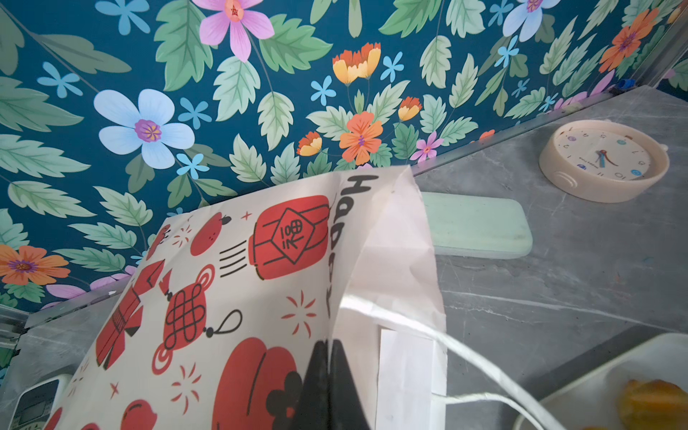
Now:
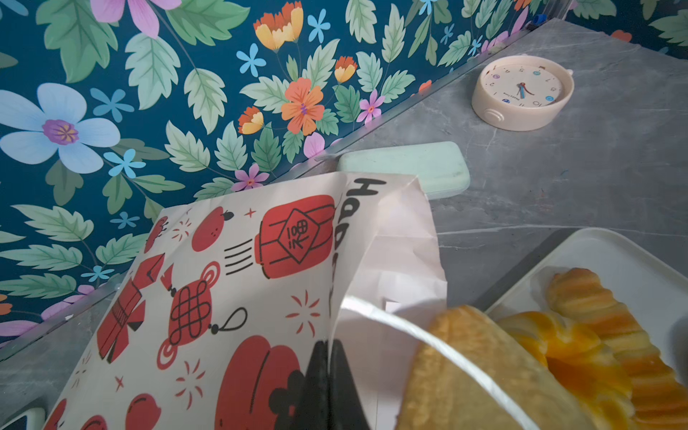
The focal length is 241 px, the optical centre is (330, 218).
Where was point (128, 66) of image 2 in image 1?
[216, 82]
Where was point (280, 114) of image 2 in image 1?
[338, 142]
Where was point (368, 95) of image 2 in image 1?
[426, 135]
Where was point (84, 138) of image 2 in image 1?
[164, 138]
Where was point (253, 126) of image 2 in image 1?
[311, 149]
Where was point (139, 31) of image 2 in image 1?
[232, 55]
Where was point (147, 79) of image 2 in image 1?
[229, 96]
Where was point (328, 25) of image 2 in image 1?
[402, 67]
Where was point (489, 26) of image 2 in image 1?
[567, 85]
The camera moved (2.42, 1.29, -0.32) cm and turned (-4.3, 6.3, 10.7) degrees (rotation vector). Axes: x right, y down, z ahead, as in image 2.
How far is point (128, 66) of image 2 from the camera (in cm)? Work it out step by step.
Same point in image 1: (216, 82)
Lens distortion: small, but non-square pixels can throw off triangulation
Depth by eye: about 23.2 cm
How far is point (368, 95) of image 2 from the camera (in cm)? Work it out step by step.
Same point in image 1: (426, 135)
Lens distortion: small, but non-square pixels can throw off triangulation
Depth by eye: about 40.9 cm
